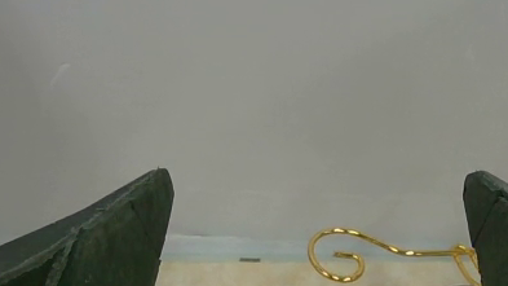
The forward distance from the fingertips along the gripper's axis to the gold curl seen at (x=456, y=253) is 9 centimetres.
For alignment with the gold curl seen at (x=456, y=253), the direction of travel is right.
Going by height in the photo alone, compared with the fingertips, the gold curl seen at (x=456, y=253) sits lower.
